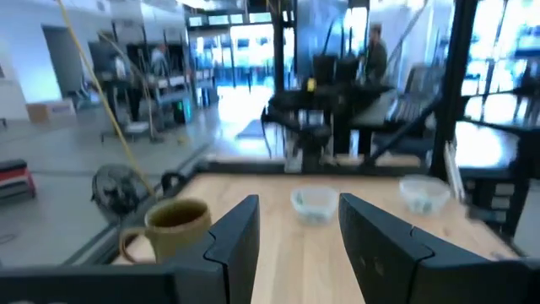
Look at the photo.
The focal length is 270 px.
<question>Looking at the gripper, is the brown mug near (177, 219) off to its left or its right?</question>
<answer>left</answer>
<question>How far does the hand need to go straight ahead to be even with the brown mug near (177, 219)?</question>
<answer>32.7 centimeters</answer>
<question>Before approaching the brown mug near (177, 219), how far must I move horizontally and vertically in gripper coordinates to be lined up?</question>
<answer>left: 18.3 centimeters / down: 22.2 centimeters</answer>
